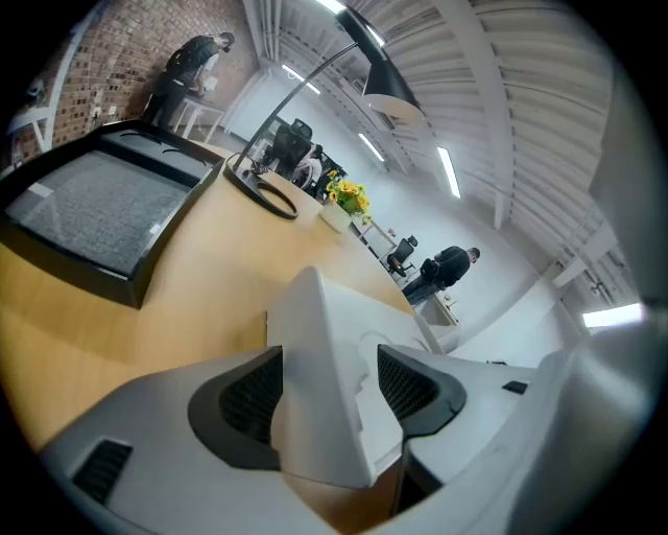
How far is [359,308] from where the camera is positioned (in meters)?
0.137

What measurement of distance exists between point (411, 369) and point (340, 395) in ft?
0.140

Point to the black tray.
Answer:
(89, 209)

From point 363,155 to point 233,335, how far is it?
5953 millimetres

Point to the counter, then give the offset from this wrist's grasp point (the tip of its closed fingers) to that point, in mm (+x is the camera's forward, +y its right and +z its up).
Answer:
(208, 302), offset (7, -120, 21)

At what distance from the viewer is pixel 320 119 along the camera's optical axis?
3633 mm

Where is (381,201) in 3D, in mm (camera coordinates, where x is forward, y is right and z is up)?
(4635, 1483, 2025)

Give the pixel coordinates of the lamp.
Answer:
(381,73)

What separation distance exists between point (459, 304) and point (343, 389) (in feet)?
11.935

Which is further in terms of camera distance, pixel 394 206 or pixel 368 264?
pixel 394 206

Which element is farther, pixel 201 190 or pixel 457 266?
pixel 457 266

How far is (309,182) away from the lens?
2.065 metres

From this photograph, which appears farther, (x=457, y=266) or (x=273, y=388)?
(x=457, y=266)

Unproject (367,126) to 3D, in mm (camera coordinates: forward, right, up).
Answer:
(3499, 937, 3847)

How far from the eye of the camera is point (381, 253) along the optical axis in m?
4.051

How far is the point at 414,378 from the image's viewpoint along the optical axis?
0.224ft

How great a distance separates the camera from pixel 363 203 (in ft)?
1.791

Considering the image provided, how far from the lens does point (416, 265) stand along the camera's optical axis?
3447mm

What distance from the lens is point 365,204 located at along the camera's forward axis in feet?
1.811

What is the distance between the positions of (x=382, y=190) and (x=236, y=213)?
5356 mm
